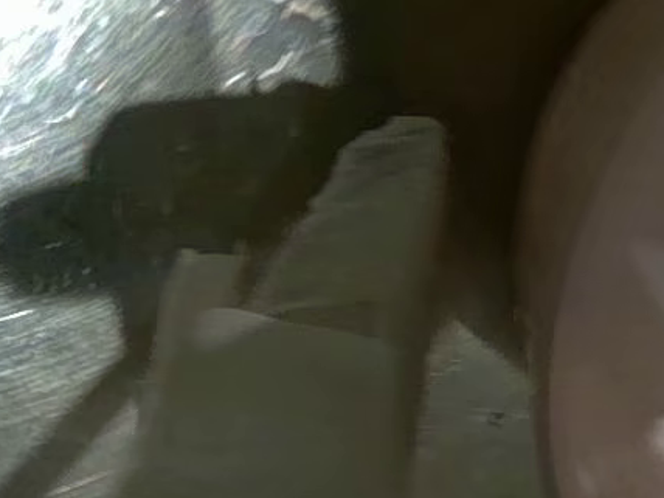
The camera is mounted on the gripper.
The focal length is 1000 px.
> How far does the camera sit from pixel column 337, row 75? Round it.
Approx. 5 inches
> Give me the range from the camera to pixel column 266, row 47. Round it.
Approx. 5 inches
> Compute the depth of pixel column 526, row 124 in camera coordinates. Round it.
Approx. 6 inches
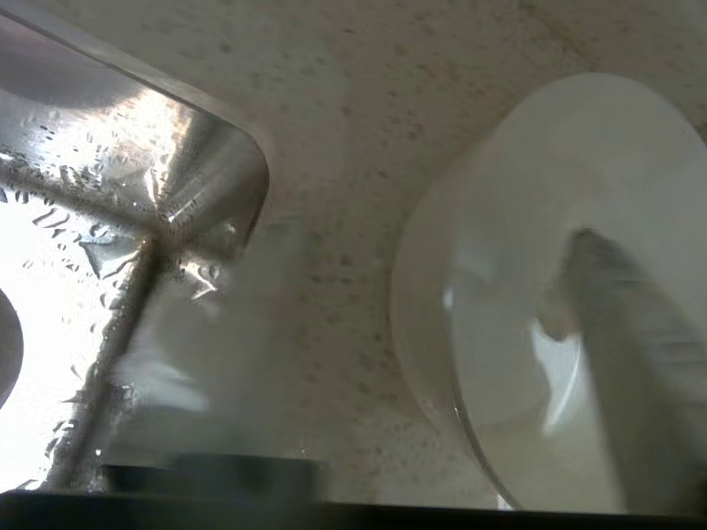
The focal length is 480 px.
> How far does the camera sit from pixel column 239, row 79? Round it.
Approx. 5 inches
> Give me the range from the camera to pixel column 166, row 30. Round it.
Approx. 5 inches
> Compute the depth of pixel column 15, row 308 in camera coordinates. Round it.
Approx. 11 inches
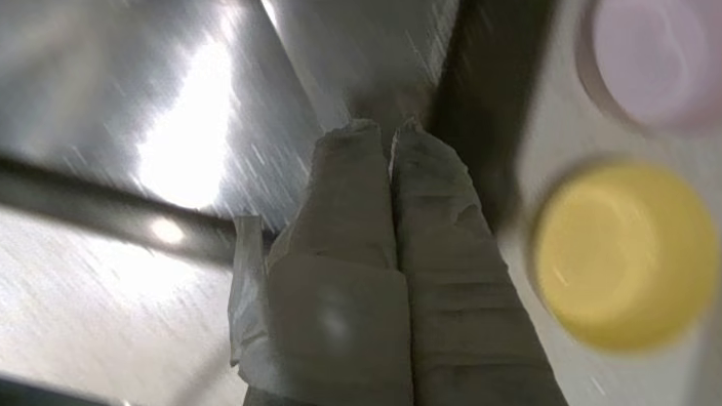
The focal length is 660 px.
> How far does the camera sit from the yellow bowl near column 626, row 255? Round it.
Approx. 18 inches
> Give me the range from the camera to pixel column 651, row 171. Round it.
Approx. 18 inches
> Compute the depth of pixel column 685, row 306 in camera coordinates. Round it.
Approx. 18 inches
